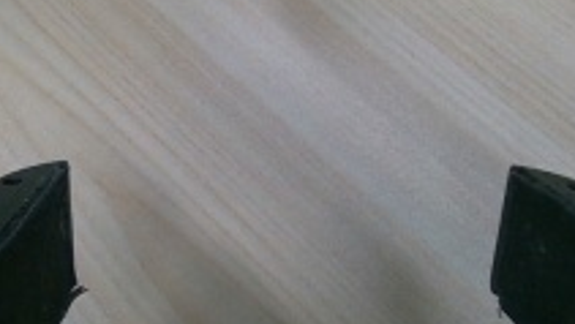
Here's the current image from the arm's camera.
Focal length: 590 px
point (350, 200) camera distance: 13 centimetres
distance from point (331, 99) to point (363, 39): 2 centimetres
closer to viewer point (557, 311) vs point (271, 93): Point (557, 311)
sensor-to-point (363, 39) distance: 14 centimetres
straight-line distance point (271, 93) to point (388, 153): 3 centimetres
